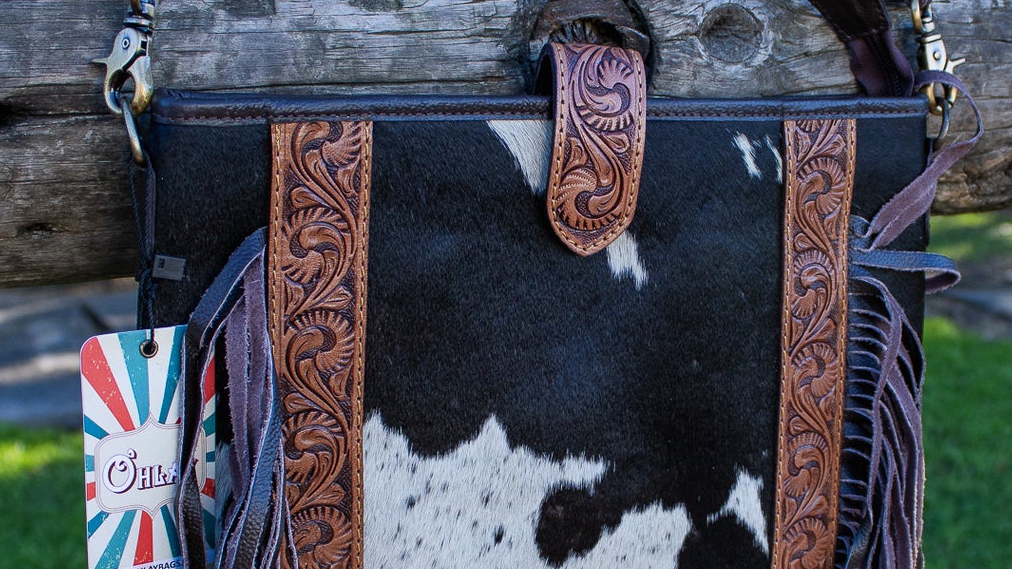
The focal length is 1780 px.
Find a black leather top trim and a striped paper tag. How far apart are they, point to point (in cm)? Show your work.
Black leather top trim: at (498, 108), depth ≈ 64.4 cm
Striped paper tag: at (133, 463), depth ≈ 62.6 cm
Gap across the image ≈ 18.0 cm
Depth gap = 64.4 - 62.6 = 1.8 cm
Total distance = √(gap across the image² + depth gap²) = √(18.0² + 1.8²) = 18.1 cm
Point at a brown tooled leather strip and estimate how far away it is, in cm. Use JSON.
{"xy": [321, 472], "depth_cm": 64.9}
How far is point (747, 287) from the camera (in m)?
0.698
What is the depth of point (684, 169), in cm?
67.8
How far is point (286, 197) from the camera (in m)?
0.625
